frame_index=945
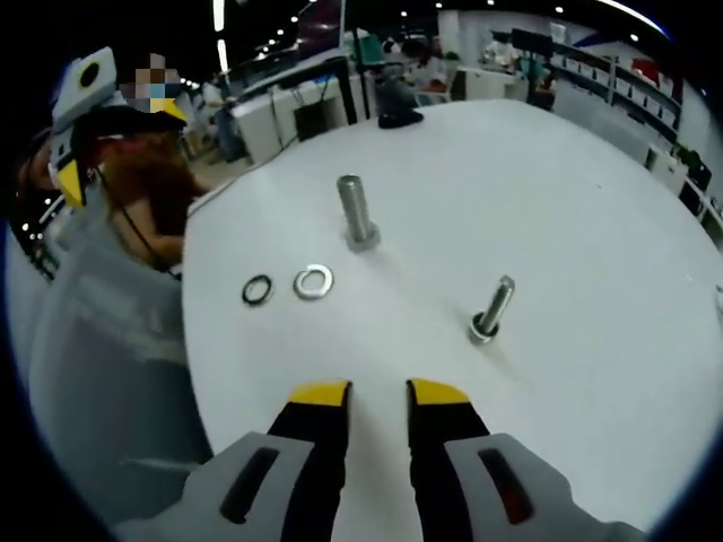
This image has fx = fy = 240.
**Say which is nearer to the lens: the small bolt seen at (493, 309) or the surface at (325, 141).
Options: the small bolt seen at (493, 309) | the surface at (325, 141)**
the small bolt seen at (493, 309)

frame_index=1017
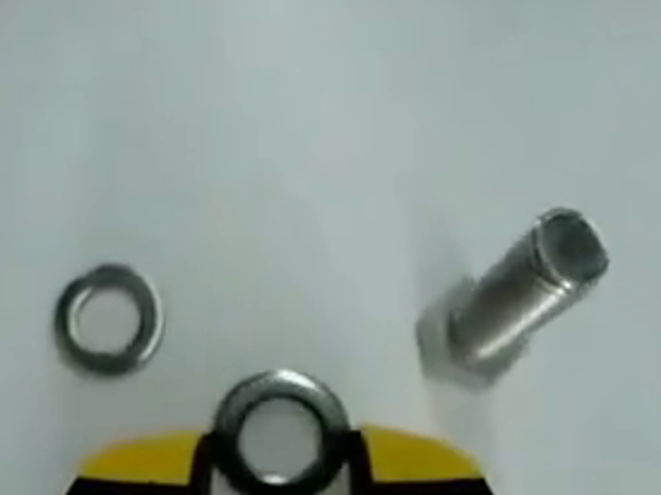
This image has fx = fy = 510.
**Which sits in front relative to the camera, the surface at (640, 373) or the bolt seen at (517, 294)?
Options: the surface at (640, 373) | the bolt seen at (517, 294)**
the bolt seen at (517, 294)

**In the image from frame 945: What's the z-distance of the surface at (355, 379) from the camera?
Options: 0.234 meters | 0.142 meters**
0.142 meters

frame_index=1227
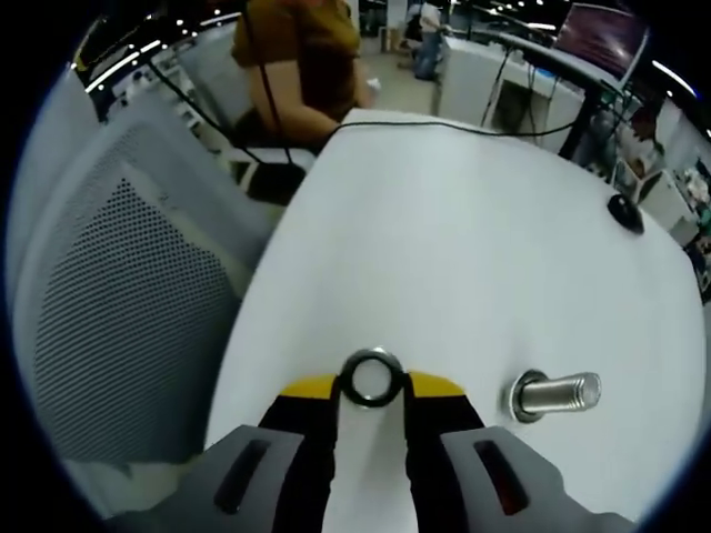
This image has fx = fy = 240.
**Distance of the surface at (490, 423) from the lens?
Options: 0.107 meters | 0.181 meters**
0.107 meters

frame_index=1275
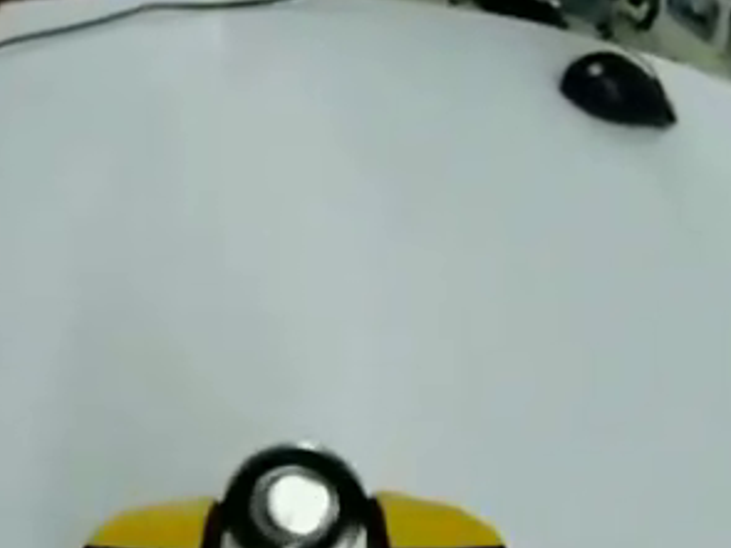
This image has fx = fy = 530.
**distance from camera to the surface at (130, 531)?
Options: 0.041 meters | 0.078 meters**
0.078 meters

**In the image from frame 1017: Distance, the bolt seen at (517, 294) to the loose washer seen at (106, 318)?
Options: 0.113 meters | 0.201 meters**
0.113 meters

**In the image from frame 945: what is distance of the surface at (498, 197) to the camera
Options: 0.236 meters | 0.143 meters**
0.236 meters

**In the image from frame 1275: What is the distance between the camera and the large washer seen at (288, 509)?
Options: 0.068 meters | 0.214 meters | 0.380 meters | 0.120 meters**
0.120 meters

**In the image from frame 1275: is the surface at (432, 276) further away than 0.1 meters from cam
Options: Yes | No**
Yes

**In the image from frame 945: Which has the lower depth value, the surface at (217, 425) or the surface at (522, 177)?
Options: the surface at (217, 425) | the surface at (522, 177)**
the surface at (217, 425)

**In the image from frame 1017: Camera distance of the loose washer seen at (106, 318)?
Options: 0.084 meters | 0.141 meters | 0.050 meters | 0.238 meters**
0.141 meters

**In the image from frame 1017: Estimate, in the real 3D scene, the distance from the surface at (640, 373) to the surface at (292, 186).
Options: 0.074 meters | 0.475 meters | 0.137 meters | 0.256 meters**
0.137 meters

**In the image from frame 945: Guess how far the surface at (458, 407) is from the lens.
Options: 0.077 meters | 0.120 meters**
0.077 meters

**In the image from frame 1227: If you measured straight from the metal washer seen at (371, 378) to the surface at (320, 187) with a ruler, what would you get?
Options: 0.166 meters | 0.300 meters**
0.166 meters

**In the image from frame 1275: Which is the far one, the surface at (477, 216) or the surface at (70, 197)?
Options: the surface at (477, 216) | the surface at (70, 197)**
the surface at (477, 216)

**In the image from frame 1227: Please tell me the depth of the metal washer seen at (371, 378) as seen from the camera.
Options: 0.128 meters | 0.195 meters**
0.128 meters

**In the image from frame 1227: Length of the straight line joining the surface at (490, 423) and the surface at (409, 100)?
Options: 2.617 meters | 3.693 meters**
2.617 meters

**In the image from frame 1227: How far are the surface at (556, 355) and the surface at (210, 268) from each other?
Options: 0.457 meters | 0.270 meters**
0.270 meters

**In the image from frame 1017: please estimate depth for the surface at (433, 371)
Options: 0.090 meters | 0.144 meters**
0.144 meters

